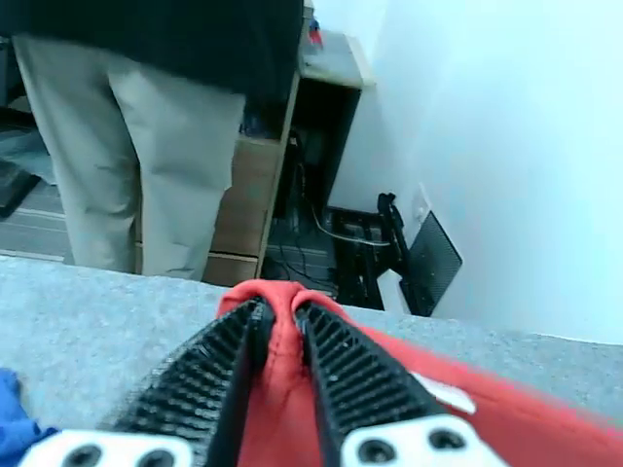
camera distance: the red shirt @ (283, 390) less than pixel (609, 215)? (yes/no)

Yes

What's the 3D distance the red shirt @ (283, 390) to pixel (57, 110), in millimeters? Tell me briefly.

The 3D distance between the red shirt @ (283, 390) and pixel (57, 110) comes to 768 mm.

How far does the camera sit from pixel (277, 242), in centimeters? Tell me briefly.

From the viewpoint of this photo, pixel (277, 242) is 153.1 cm away.

